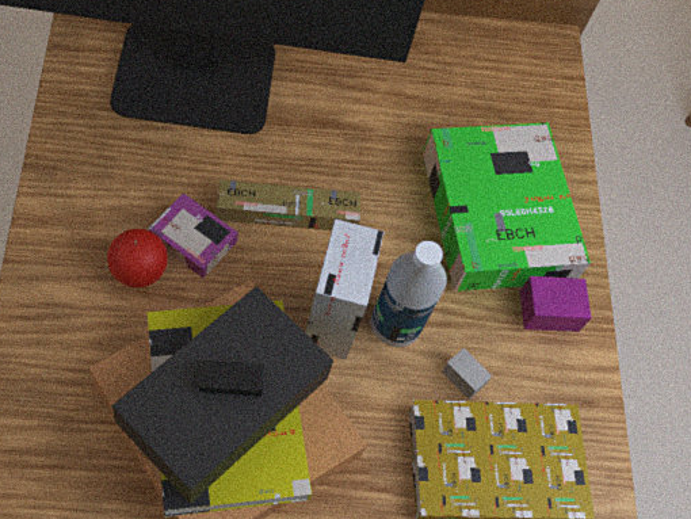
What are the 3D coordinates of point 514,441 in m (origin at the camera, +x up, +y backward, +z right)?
(-0.216, -1.142, 0.200)

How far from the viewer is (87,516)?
41.43 inches

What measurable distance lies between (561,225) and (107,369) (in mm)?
608

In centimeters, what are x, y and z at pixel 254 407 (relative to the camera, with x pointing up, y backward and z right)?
(-15.8, -100.6, -9.7)

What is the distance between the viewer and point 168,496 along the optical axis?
100.6 centimetres

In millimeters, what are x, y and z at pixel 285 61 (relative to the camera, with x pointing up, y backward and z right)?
(290, -1401, -89)

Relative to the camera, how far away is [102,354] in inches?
45.13

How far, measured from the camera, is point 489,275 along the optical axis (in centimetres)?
123.1

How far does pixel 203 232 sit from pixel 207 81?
256 mm

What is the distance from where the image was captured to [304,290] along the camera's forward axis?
1.228m

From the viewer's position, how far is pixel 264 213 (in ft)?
4.065

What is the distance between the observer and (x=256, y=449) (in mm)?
1046

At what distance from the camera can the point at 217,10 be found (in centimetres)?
123.2

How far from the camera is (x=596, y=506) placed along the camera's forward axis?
3.768ft

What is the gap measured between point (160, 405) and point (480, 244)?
471 mm
